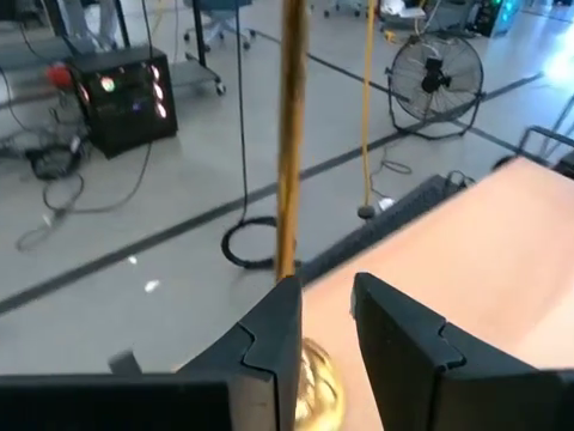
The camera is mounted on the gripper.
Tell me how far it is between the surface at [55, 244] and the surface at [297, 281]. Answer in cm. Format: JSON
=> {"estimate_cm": 183.4}
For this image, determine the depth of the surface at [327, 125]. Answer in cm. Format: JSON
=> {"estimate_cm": 252.4}
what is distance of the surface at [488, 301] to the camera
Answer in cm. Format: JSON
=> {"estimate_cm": 24.9}
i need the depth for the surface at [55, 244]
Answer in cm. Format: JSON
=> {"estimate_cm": 164.1}
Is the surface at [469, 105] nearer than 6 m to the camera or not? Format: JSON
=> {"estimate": true}
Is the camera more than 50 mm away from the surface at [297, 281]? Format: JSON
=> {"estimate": true}
